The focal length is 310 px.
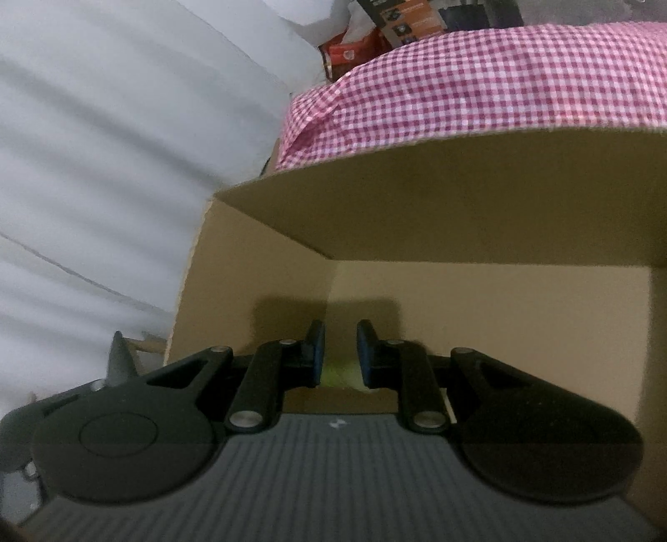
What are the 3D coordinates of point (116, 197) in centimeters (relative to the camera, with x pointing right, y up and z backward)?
(-72.3, 21.3, -81.2)

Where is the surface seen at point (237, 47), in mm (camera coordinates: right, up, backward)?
(-417, 886, -1013)

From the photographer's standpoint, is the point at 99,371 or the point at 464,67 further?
the point at 99,371

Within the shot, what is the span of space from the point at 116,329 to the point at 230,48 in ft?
3.77

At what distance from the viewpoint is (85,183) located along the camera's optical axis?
0.71 metres

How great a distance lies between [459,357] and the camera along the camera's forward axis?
0.08 m

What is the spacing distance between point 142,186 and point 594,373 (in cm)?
115.7

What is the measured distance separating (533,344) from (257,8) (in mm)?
1560

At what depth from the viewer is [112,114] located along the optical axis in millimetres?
737

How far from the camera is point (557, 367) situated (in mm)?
143

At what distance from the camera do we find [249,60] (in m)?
1.07

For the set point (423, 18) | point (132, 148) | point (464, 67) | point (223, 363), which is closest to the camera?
point (223, 363)

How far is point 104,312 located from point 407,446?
42.39 inches

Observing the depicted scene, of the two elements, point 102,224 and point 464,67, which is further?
point 102,224

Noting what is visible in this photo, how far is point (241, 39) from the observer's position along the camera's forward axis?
101.2 centimetres

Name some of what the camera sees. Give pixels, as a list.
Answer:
- tube (340, 373)

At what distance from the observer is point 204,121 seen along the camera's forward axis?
1014 millimetres

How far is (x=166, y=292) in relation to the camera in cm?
97.7
